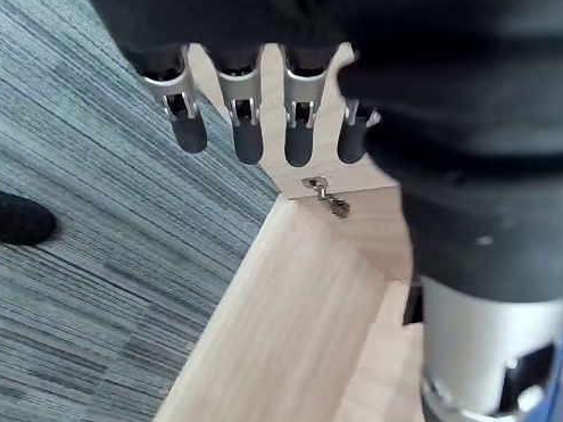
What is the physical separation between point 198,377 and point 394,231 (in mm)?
419

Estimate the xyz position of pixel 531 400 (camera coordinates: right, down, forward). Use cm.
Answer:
(7.8, 5.9, 10.4)

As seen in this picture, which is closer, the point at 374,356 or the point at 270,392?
the point at 270,392

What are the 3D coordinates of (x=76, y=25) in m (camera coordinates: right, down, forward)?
(-0.315, -0.285, 0.549)

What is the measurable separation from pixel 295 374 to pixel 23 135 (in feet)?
1.988

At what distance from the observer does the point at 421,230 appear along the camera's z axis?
8.5 centimetres

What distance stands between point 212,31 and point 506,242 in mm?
77

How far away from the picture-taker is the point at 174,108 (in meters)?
0.149

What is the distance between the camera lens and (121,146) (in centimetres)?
57.6

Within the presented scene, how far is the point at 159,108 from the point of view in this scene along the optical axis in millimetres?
613

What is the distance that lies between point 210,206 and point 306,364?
14.43 inches

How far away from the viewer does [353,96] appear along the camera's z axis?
6.7 cm

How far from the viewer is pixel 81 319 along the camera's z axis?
536mm

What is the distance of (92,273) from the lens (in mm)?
547

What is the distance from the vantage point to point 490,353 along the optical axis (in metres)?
0.096

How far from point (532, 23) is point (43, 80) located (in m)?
0.635

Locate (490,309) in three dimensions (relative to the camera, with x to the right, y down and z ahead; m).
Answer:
(0.054, 0.025, 0.088)

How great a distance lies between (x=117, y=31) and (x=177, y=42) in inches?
0.49

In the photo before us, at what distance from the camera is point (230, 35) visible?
0.074 metres

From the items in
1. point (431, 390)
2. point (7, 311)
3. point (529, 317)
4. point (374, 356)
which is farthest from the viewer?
point (374, 356)

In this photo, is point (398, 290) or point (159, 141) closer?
point (159, 141)

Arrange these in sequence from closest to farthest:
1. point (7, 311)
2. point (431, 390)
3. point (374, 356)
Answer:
point (431, 390) → point (7, 311) → point (374, 356)

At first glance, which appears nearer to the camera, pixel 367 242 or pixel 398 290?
pixel 367 242
